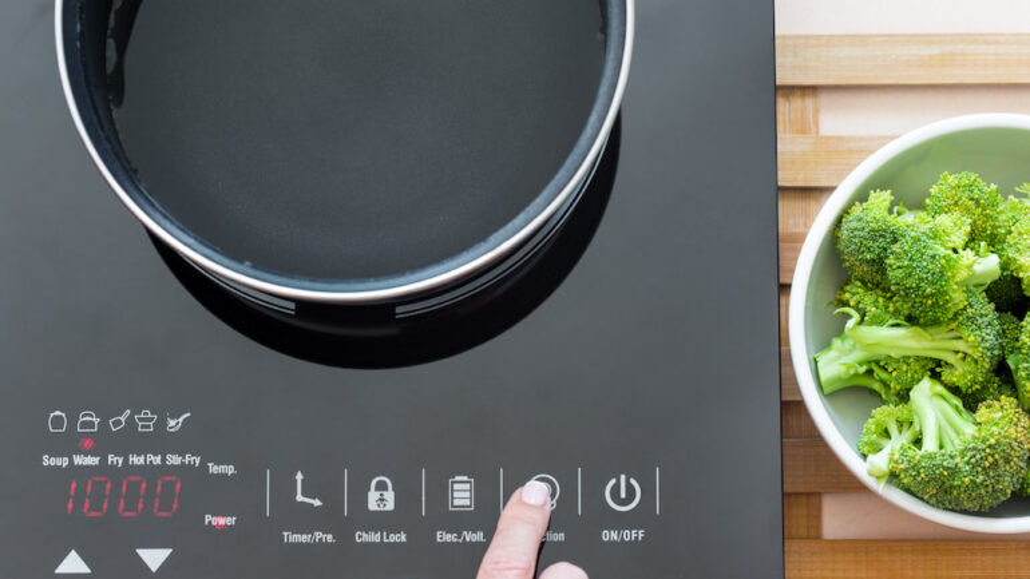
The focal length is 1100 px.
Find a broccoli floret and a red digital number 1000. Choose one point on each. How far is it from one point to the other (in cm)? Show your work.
Broccoli floret: pixel (938, 341), depth ≈ 40.8 cm
Red digital number 1000: pixel (127, 496), depth ≈ 36.8 cm
Difference across the image ≈ 29.2 cm
Depth difference = 40.8 - 36.8 = 4.0 cm
Straight-line distance = √(difference across the image² + depth difference²) = √(29.2² + 4.0²) = 29.5 cm
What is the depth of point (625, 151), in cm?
38.9
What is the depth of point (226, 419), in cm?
37.4
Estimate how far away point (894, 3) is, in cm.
45.8
